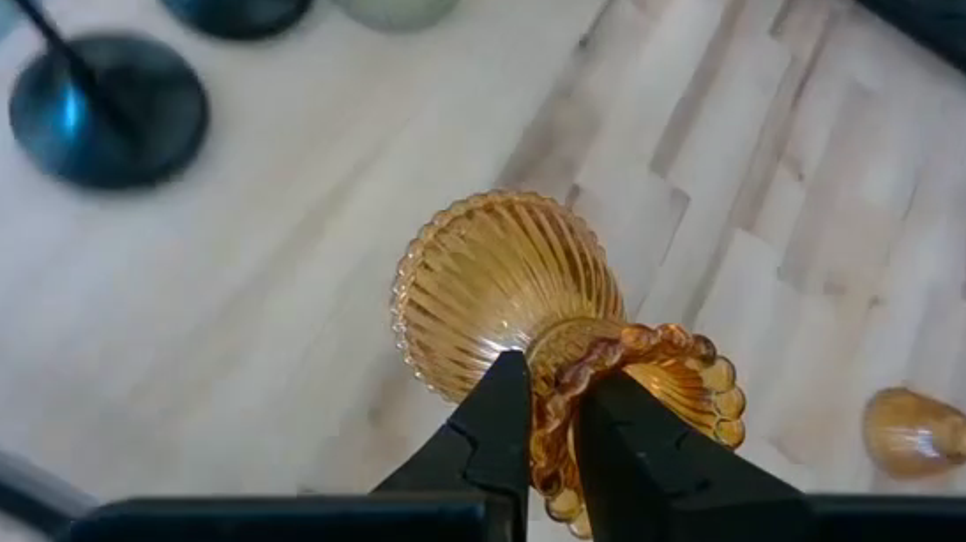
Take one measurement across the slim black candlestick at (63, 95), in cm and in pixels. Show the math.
True span ≈ 5.3 cm
Opposite edges: (31, 157), (96, 35)
Span in the image = √((96 − 31)² + (157 − 35)²) = 138 px
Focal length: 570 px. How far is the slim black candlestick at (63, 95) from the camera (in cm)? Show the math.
Depth = focal length × true span ÷ span in the image = 570 × 5.3 ÷ 138 = 21.9 cm
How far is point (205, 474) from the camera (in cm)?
21.0
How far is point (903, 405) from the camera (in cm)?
43.4
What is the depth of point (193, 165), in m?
0.231
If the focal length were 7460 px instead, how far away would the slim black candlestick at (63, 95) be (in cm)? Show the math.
Depth = focal length × true span ÷ span in the image = 7460 × 5.3 ÷ 138 = 286.5 cm
